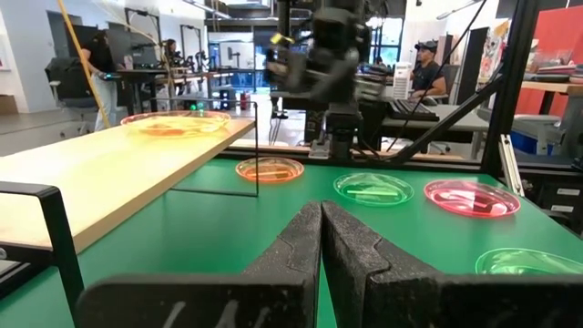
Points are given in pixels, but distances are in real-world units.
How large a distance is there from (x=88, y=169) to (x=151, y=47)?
440.0cm

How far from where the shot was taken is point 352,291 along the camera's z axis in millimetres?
69

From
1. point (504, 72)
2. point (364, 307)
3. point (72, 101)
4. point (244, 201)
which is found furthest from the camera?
point (72, 101)

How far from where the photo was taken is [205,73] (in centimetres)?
462.1

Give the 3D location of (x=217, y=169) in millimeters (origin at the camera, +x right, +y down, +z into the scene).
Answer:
(-183, 8, 708)

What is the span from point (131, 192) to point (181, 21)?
16.905 ft

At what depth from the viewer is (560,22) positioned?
2.581 meters

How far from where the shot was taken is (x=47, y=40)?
16.432 ft

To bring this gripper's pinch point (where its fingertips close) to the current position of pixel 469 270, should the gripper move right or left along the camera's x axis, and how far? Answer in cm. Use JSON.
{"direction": "right", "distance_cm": 21.4}

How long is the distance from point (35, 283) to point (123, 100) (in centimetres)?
427.7

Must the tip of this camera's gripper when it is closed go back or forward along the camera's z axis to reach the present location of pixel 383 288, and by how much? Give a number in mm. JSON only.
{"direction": "back", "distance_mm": 57}

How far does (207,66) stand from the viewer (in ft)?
15.323

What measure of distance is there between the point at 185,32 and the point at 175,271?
495.7 centimetres

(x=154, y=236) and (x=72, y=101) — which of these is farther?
(x=72, y=101)

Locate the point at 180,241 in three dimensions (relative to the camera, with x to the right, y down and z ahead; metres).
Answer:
(-0.165, 0.110, 0.428)

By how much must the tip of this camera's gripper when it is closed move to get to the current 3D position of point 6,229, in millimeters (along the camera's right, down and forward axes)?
(-183, 19, 67)

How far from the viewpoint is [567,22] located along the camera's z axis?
2.528 metres

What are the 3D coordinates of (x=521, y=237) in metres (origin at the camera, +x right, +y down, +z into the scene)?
(0.348, 0.108, 0.446)

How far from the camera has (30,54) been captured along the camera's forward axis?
4779 millimetres

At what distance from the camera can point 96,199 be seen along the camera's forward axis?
8.53 inches

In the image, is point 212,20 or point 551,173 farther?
point 212,20

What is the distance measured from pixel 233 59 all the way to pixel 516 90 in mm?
4524

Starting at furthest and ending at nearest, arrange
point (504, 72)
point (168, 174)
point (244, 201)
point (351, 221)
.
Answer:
point (504, 72)
point (244, 201)
point (168, 174)
point (351, 221)

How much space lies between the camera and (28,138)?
3691mm

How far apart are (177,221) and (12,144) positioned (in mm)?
4366

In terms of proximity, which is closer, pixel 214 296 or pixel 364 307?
pixel 214 296

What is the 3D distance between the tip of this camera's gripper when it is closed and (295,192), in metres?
0.487
